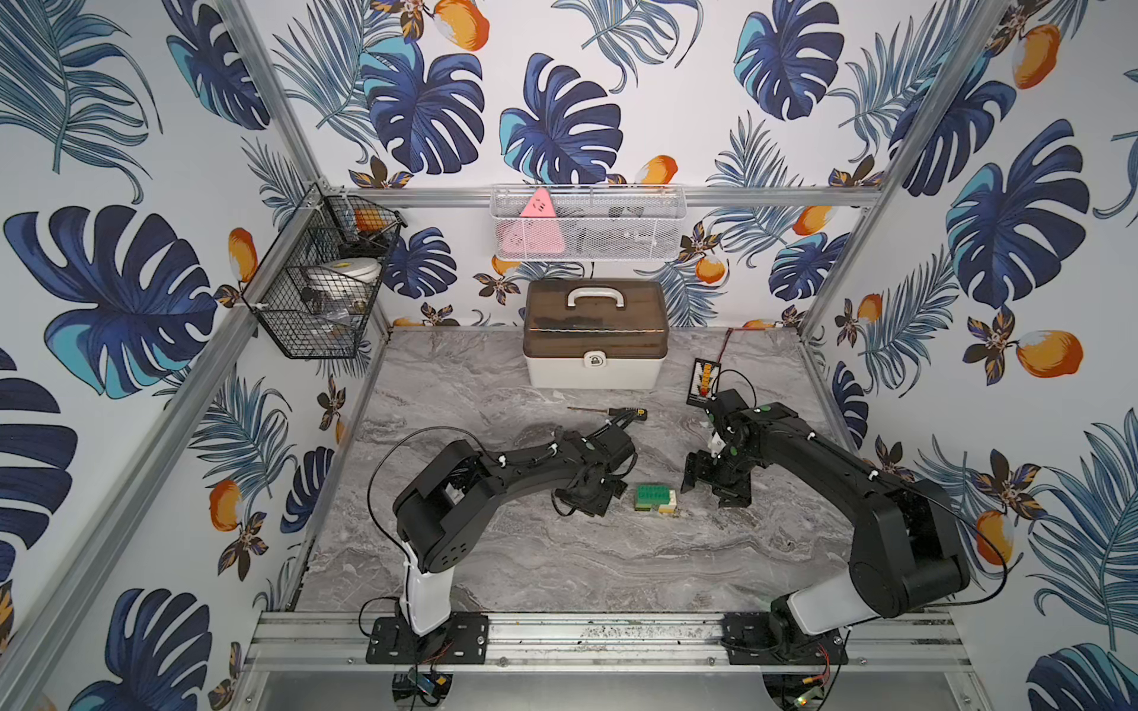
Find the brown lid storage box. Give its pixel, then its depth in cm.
(578, 334), 94.5 cm
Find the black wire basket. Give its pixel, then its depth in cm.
(316, 294), 95.6 cm
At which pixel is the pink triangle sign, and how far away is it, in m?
(537, 226), 0.946 m
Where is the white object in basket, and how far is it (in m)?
(354, 272), 0.816 m
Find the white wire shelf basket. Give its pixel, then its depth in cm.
(592, 223), 95.4 cm
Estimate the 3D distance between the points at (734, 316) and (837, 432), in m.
0.394
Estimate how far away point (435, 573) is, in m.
0.501
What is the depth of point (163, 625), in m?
0.591
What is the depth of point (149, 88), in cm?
58.0
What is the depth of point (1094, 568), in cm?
56.1
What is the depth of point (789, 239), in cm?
104.7
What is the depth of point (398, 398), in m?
1.089
